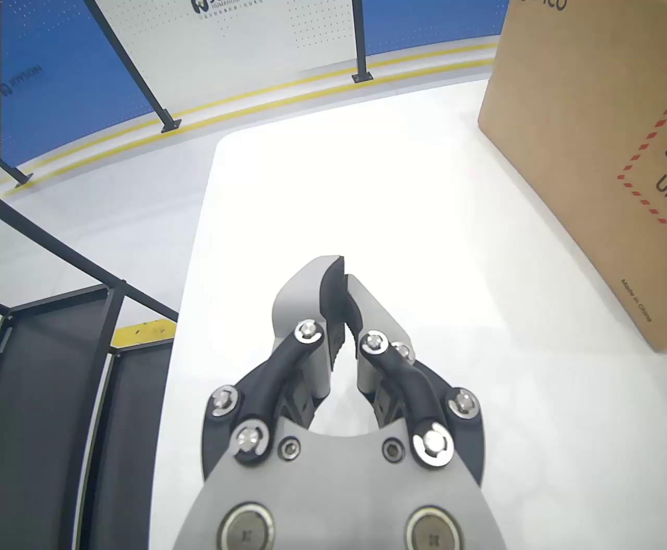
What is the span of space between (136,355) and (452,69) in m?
2.460

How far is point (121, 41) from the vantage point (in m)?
1.309

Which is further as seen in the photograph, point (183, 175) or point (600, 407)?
point (183, 175)

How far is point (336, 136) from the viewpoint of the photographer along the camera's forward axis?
340mm

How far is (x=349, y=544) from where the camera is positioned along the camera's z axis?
0.145 ft

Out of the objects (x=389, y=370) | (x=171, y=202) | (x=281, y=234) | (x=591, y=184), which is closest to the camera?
(x=389, y=370)

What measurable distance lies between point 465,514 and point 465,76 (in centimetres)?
225.7

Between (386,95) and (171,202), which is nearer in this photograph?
(171,202)

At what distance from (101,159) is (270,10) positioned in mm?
1530

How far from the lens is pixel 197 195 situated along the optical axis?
1.293 m

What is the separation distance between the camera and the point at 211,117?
1.694 meters

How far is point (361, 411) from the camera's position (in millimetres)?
168

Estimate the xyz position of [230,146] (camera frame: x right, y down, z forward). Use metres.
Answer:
(-0.165, -0.195, 0.369)

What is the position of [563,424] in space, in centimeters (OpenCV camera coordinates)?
(14.2, 9.5, 14.6)

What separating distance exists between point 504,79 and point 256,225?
0.300m

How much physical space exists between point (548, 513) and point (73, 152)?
289.4 centimetres

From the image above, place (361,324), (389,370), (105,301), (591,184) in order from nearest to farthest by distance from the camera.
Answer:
(389,370)
(361,324)
(591,184)
(105,301)

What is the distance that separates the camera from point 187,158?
150.7 cm

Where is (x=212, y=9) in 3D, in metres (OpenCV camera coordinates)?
(-0.736, -1.533, 1.301)

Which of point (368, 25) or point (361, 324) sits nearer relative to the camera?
point (361, 324)

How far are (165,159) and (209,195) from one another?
1671 mm

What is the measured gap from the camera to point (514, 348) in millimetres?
175

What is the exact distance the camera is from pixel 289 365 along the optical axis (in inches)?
3.12
